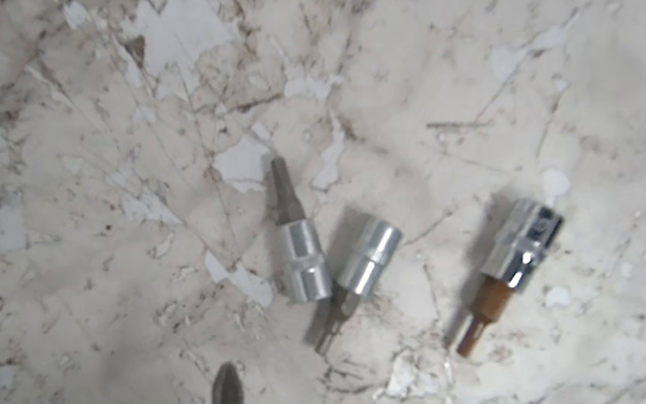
Please estimate how far pixel (549,35) lies from pixel (99,40). Use centimeters. A rough figure will do. Say it as you would aloud. -> Twelve centimetres
Based on this photo, what's the distance between pixel (572,326) and pixel (202,402) (centimeters)? A rough figure will do. Say it as you would aloud. -> Ten centimetres
In this picture, how far from the camera is pixel (422,253) (centimeters)? A rough figure will do. Say it as you would aloud. -> Fourteen centimetres
